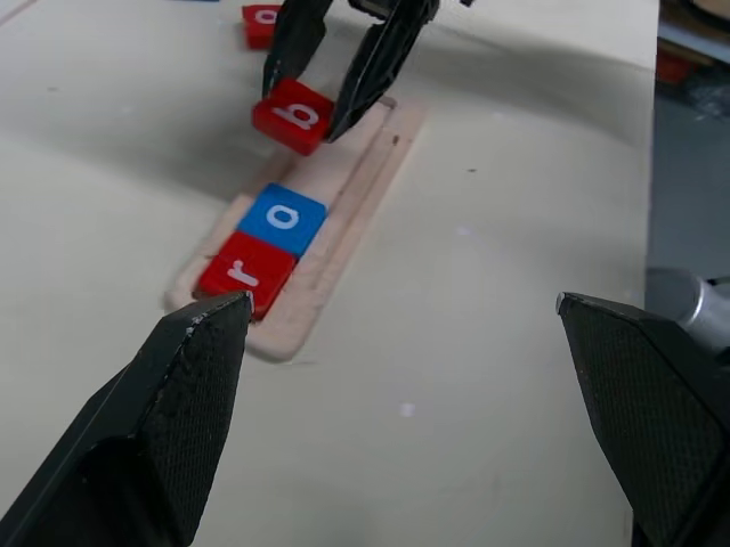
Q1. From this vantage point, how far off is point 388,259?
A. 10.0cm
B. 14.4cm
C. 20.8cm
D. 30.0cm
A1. C

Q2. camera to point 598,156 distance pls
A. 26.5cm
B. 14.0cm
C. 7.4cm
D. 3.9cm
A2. A

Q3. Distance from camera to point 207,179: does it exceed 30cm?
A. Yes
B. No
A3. B

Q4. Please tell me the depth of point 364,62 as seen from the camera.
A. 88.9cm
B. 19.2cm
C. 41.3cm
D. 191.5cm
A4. B

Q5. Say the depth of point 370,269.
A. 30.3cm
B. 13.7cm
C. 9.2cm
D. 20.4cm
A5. D

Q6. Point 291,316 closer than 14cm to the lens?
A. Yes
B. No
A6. B

